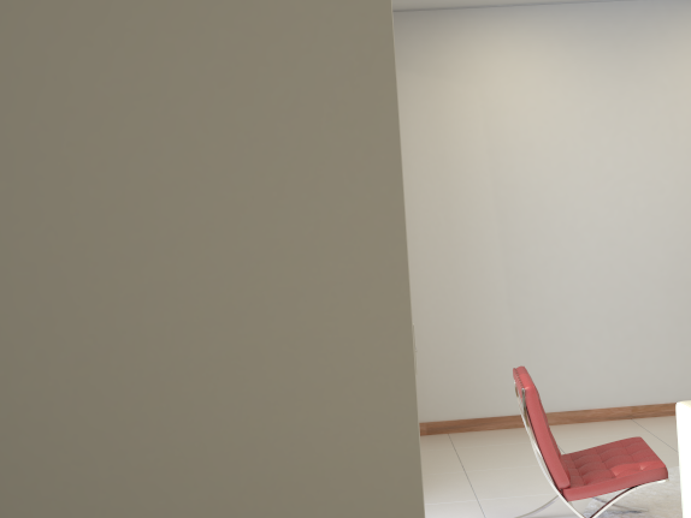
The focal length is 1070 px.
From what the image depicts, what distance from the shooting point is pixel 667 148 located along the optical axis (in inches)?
312

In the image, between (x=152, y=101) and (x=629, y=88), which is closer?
(x=152, y=101)

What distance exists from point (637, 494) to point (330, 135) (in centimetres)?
437

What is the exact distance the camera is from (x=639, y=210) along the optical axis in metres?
7.94

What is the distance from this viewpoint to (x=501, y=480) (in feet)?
21.3

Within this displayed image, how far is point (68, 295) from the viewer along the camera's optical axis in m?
2.15

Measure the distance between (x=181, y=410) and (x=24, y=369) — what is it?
0.31m

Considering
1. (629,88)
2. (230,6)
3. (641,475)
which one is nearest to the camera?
(230,6)

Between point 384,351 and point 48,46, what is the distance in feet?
2.94

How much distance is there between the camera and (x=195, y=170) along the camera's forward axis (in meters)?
2.14

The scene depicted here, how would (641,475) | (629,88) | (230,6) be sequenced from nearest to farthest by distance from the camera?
(230,6)
(641,475)
(629,88)

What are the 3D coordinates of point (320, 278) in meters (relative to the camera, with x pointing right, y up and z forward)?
(-0.05, -0.04, 2.15)

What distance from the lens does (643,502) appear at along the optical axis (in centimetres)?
569

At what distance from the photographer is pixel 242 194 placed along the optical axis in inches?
84.3

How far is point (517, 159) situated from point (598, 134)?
2.15ft

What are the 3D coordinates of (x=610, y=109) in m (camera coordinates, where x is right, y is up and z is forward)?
(2.01, 1.13, 7.92)

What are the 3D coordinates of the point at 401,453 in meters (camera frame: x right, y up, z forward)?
(0.11, -0.39, 2.15)

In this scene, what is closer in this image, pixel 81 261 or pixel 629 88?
pixel 81 261

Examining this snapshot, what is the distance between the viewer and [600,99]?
7.92 m

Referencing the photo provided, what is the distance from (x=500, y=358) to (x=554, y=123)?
183cm

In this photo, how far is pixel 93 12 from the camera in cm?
213

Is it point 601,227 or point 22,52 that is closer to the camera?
point 22,52

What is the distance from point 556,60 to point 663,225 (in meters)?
1.50
